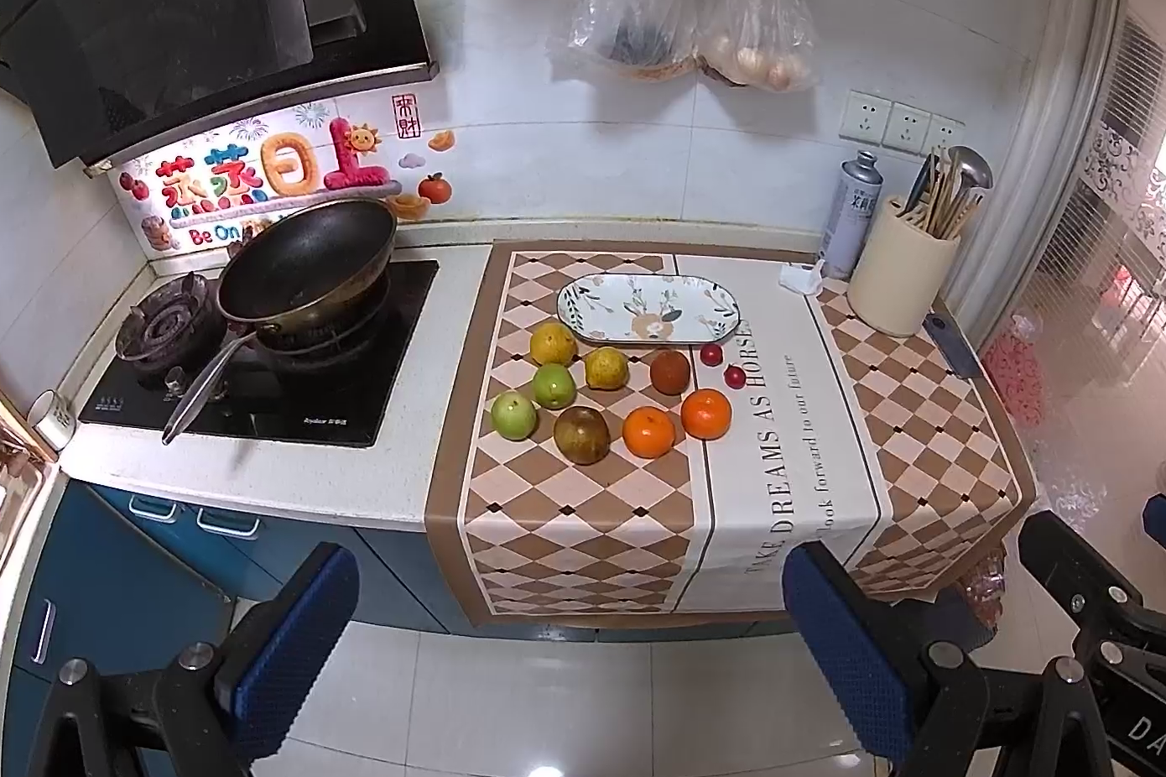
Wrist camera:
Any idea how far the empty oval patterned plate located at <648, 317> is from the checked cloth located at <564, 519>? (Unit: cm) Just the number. 35.7
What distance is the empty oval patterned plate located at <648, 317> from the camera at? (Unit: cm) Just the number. 77.9
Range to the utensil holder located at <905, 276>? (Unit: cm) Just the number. 67.4
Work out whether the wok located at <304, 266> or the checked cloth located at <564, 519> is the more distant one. wok
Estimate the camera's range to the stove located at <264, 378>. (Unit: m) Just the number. 0.715
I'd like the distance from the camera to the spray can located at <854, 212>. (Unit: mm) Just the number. 750
